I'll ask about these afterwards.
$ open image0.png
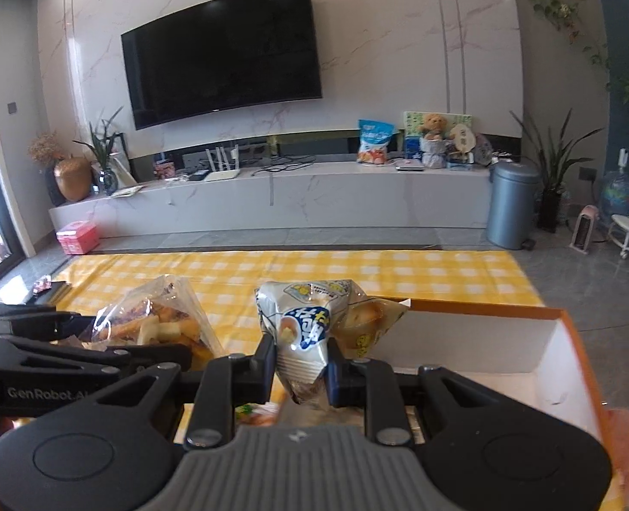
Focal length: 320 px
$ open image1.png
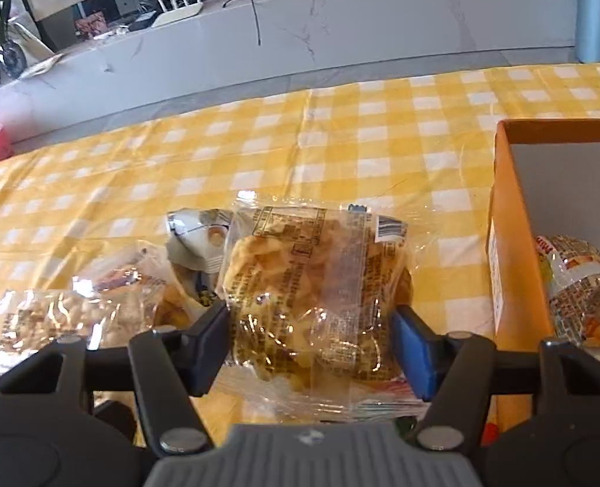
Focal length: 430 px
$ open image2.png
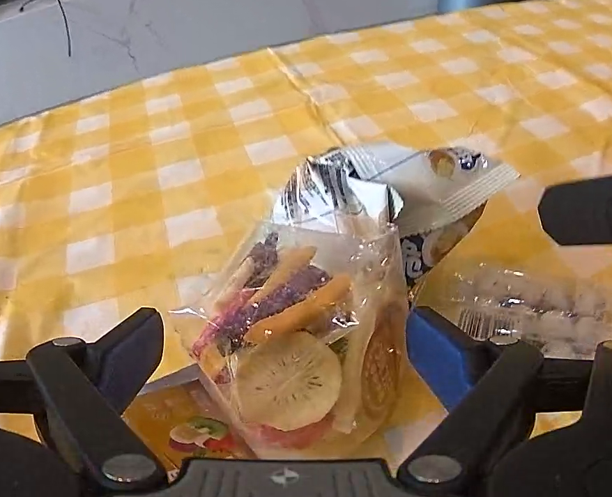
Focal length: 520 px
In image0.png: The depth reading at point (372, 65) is 1.52 meters.
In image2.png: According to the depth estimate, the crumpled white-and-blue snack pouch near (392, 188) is 0.19 meters from the camera.
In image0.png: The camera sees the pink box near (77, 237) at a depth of 1.77 meters.
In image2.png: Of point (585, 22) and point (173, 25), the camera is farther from point (173, 25).
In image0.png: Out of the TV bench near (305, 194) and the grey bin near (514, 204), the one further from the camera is the TV bench.
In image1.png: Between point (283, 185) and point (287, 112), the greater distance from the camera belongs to point (287, 112).
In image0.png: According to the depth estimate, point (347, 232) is 1.72 meters from the camera.
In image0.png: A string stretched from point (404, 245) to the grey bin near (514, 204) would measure 0.60 meters.
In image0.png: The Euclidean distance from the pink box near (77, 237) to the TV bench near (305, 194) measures 1.57 meters.
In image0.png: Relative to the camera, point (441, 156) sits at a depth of 1.59 meters.
